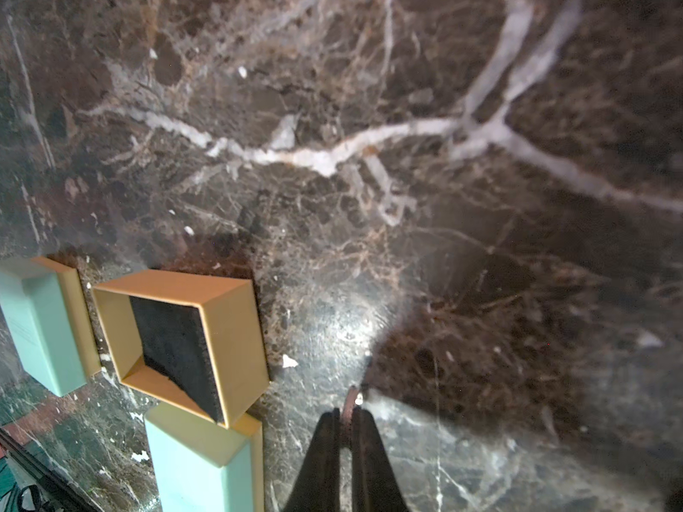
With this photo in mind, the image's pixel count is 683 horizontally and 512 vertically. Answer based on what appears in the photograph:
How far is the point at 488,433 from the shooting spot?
8.9 centimetres

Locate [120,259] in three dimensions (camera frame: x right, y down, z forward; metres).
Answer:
(-0.126, 0.002, 0.163)

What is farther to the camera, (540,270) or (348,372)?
(348,372)

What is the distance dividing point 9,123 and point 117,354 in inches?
6.46

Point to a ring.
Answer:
(352, 396)

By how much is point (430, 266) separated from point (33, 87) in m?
0.227

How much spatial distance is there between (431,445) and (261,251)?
3.57 inches

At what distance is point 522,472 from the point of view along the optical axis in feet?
0.287

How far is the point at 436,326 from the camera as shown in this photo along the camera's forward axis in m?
0.089

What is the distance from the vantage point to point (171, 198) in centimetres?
13.0

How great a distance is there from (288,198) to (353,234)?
0.027m

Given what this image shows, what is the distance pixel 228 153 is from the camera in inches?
4.29

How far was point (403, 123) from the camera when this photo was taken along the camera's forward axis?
3.11 inches

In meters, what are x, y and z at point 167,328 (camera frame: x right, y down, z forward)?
(-0.075, 0.029, 0.123)

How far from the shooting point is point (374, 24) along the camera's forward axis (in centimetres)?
7.6

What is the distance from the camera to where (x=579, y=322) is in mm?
72

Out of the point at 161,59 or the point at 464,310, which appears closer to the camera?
the point at 464,310

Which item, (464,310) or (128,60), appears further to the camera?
(128,60)
